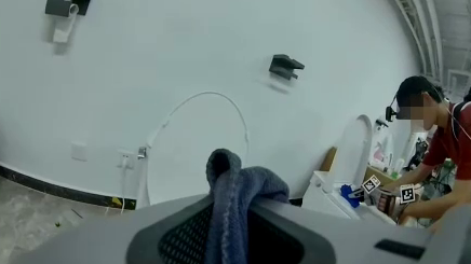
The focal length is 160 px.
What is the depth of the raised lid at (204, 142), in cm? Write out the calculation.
Actual size ~ 33.3 cm
Edges: (149, 155), (245, 134)
Size in pixels = sqrt((245 - 149)**2 + (155 - 134)**2) = 98 px
Depth = focal length * actual size / size in pixels = 160 * 33.3 / 98 = 54.4 cm
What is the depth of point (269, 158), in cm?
108.2
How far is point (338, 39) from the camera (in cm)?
104.3
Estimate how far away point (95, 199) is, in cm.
71.0
